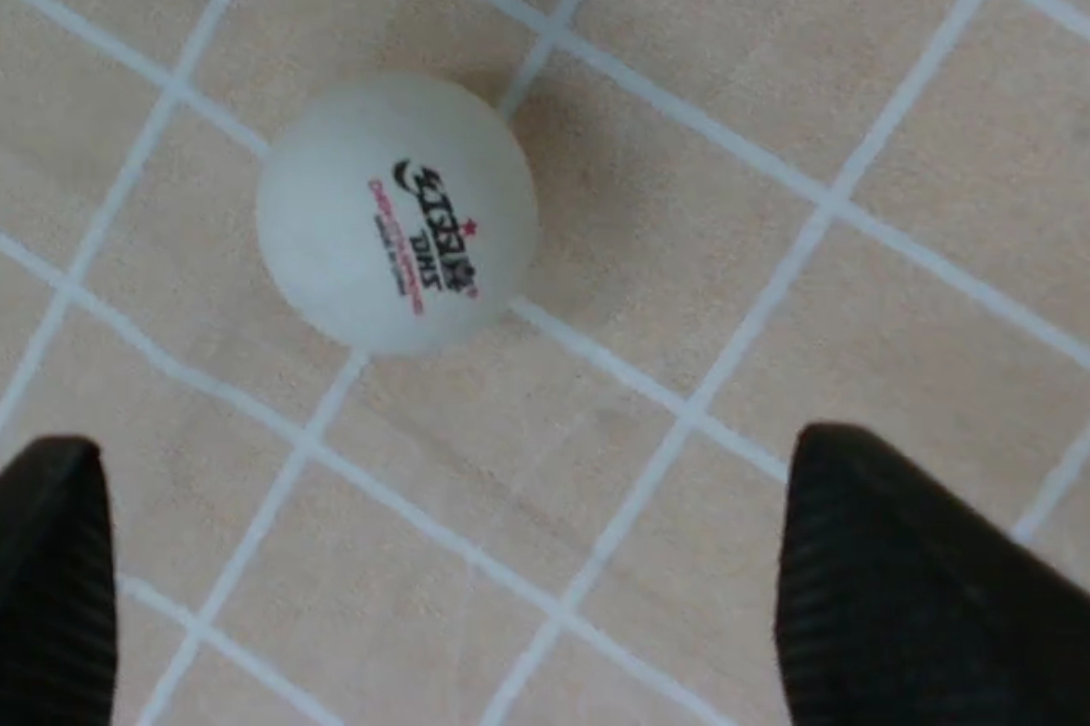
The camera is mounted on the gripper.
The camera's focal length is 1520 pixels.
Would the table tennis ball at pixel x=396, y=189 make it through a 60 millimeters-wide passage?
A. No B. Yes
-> B
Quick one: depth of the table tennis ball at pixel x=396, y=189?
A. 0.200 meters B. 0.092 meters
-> A
